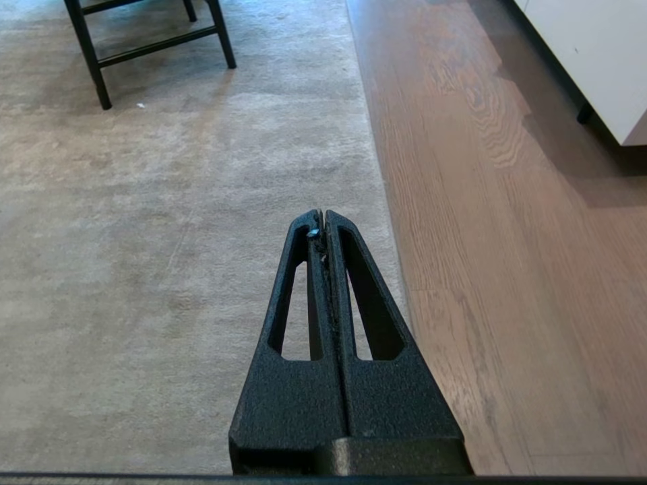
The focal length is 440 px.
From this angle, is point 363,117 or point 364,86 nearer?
point 363,117

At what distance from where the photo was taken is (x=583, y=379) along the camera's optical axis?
2.511 feet

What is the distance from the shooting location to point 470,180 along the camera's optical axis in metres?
1.055

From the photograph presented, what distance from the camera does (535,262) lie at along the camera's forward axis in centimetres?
91.2

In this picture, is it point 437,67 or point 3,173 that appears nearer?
point 3,173

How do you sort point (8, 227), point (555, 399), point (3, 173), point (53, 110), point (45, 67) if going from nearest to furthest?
point (555, 399) < point (8, 227) < point (3, 173) < point (53, 110) < point (45, 67)

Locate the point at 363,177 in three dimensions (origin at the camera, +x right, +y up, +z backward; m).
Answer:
(0.091, 0.155, -1.052)

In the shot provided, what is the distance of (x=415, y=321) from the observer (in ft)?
2.701

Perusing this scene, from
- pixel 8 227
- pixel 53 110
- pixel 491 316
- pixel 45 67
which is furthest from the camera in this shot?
pixel 45 67

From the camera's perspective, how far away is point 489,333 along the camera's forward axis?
0.814m

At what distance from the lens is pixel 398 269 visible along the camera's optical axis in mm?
894

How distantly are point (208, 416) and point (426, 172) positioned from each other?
73.2 centimetres

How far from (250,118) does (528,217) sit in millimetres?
741

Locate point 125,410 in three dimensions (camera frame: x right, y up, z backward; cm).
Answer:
(-34.3, -29.0, -70.3)

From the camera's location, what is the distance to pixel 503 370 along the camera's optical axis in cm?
77.0

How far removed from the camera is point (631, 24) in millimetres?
912

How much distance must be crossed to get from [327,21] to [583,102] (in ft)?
2.742

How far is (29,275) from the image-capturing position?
864mm

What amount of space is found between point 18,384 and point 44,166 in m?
0.598

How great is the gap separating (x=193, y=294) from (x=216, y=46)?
951 millimetres

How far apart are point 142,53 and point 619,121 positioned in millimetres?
1177

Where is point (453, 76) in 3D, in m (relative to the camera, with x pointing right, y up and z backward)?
(0.377, 0.490, -1.315)

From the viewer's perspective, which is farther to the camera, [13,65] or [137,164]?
[13,65]
